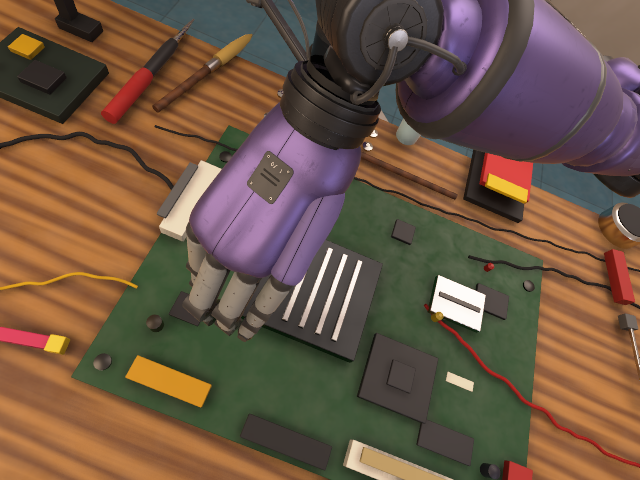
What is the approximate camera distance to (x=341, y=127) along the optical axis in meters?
0.326

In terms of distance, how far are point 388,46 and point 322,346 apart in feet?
1.922

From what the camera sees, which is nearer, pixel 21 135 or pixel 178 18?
pixel 21 135

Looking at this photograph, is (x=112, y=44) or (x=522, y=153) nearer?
(x=522, y=153)

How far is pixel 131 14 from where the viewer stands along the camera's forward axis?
1.048m

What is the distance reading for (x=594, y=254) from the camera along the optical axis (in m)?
1.048

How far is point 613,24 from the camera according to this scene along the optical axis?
2.385 meters

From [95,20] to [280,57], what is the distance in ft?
4.336

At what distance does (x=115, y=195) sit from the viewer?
832 millimetres

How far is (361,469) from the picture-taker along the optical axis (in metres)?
0.686

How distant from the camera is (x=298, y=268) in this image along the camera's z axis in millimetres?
386

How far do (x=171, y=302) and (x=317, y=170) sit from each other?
523 mm

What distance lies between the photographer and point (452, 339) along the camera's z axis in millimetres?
847

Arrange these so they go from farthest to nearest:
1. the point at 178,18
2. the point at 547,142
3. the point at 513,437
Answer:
the point at 178,18
the point at 513,437
the point at 547,142

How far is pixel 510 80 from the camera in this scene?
0.996 ft

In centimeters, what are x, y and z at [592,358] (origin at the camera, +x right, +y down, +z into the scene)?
(63.4, 27.6, 91.6)

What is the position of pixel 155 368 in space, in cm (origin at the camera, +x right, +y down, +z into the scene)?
(-28.7, 22.4, 68.6)

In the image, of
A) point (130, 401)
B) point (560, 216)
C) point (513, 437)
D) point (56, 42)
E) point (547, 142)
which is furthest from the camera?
point (560, 216)

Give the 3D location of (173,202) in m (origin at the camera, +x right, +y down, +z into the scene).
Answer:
(-0.297, -0.076, 0.799)

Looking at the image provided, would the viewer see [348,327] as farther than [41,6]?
No

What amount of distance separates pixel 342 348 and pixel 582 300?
2.131 feet

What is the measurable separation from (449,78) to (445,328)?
64.1cm

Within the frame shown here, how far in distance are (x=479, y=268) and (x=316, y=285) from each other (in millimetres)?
414
